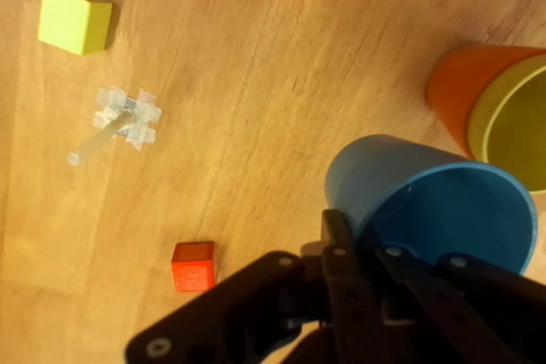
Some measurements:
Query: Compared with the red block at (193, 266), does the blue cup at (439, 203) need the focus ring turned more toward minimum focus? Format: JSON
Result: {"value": "yes"}
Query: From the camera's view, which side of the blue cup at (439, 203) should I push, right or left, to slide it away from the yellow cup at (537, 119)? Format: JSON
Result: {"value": "right"}
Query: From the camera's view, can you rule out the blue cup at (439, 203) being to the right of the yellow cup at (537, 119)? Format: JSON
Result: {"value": "yes"}
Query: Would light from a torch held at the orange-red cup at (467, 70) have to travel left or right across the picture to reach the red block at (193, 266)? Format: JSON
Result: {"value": "left"}
